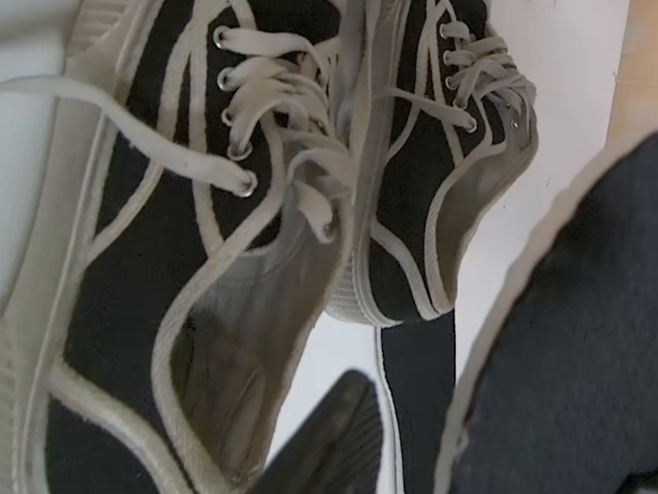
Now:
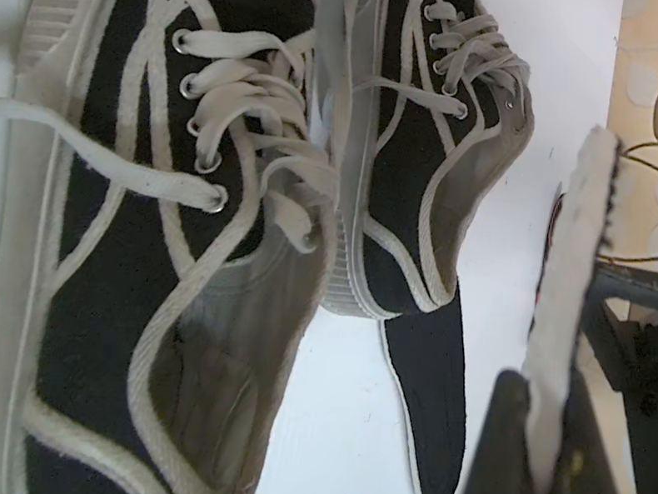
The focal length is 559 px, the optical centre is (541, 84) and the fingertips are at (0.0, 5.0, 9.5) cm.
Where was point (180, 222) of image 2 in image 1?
[212, 204]
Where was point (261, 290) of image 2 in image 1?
[273, 282]
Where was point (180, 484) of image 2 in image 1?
[191, 460]
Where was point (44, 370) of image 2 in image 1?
[73, 337]
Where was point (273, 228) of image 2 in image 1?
[293, 219]
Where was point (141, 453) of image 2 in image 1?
[157, 425]
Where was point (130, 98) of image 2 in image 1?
[173, 85]
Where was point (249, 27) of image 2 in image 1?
[282, 29]
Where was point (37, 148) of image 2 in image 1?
[81, 127]
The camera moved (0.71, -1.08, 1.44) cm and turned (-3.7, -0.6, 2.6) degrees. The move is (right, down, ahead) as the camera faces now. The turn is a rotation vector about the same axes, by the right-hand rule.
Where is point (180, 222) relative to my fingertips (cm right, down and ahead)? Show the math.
Same point in image 1: (212, 204)
Lens distortion: small
Corrected for the turn = (212, 204) rotated by (3.7, 0.6, -2.6) degrees = (229, 180)
Disparity in x = 229 − 180 = 49 px
Pixels from centre = 229 − 541 = -312 px
Depth = (focal length × move right − pixels from centre × move ahead) / disparity = (559 × 0.71 − (-312) × 1.44) / 49 = (396.89 − (-449.28)) / 49 = 846.17 / 49 = 17.3 cm
Right of the camera ≈ -11.2 cm
Down from the camera ≈ 4.0 cm
From the fingertips = (right, down, depth) − fingertips = (-11.2, 4.0, 17.3) − (0.0, 5.0, 9.5) = (-11.2, -1.0, 7.8) cm
If I closed now, would that point be between the fingertips? no
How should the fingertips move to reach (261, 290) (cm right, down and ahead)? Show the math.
Same point in image 1: (273, 282)
Lens distortion: small
Corrected for the turn = (273, 282) rotated by (3.7, 0.6, -2.6) degrees = (294, 253)
Disparity in y = 253 − 290 = -37 px
Pixels from centre = 253 − 84 = 169 px
Depth = (focal length × move down − pixels from centre × move ahead) / disparity = (559 × (-1.08) − 169 × 1.44) / (-37) = (-603.72 − 243.36) / (-37) = -847.08 / (-37) = 22.9 cm
Right of the camera ≈ -11.5 cm
Down from the camera ≈ 7.9 cm
From the fingertips = (right, down, depth) − fingertips = (-11.5, 7.9, 22.9) − (0.0, 5.0, 9.5) = (-11.5, 2.9, 13.4) cm
If I closed now, would that point be between the fingertips? no
